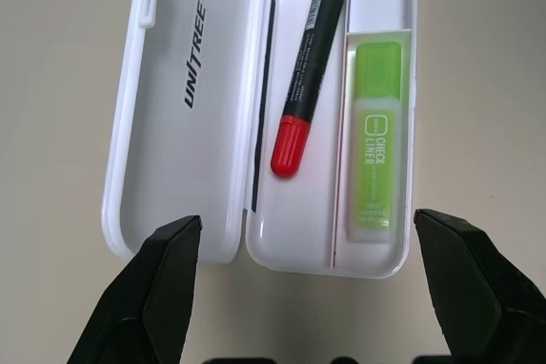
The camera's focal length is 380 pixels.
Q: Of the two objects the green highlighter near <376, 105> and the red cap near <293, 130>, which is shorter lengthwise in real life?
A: the red cap
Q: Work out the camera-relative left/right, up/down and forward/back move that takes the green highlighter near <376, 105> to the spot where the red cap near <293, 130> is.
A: left 4.5 cm, down 1.3 cm, forward 0.5 cm
